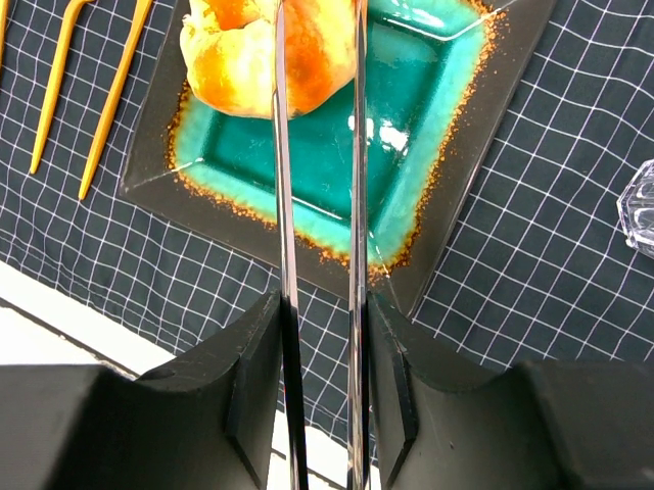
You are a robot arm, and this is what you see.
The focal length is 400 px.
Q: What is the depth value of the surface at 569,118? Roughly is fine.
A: Roughly 22 cm.
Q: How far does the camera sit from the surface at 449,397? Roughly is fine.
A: Roughly 5 cm.
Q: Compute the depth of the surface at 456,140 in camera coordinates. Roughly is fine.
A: Roughly 23 cm.
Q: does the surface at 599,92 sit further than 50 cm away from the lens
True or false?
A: False.
